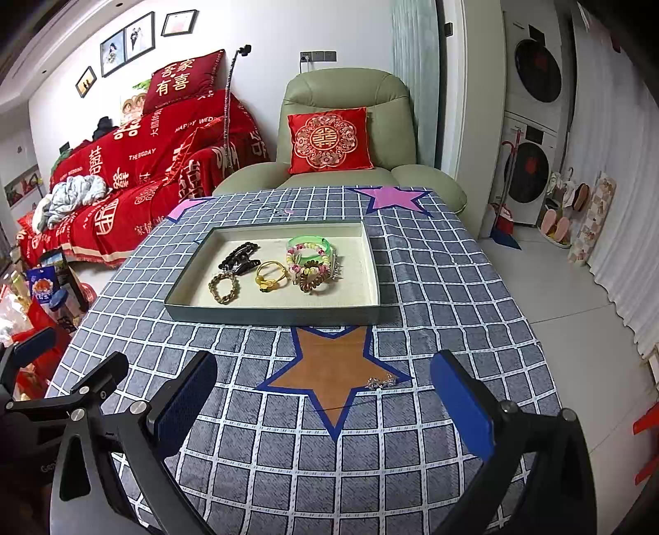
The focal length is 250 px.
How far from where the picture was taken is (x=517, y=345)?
0.262 meters

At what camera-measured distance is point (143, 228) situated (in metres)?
1.157

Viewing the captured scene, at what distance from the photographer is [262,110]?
1.557 meters

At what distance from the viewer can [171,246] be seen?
0.493 m

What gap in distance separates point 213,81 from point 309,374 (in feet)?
6.517

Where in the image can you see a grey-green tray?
(272, 315)

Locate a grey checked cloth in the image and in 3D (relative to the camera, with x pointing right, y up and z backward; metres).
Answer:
(433, 288), at (0.166, -0.011, -0.357)

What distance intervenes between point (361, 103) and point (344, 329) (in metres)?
1.364

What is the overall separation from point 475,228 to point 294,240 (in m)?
1.417

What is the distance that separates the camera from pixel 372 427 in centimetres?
21.6

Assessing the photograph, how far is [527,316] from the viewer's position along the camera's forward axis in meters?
0.985

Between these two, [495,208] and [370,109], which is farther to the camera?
[495,208]

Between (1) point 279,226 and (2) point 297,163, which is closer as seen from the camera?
(1) point 279,226

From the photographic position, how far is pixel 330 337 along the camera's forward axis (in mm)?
302

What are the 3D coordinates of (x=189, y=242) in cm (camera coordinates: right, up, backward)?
(-29.2, 8.5, -49.8)

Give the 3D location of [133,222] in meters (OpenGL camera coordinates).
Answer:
(-1.088, 0.336, -1.132)

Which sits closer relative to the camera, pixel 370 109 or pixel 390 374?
pixel 390 374

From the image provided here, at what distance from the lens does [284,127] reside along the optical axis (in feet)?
4.112

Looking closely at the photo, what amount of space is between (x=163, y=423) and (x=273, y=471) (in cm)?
18.1
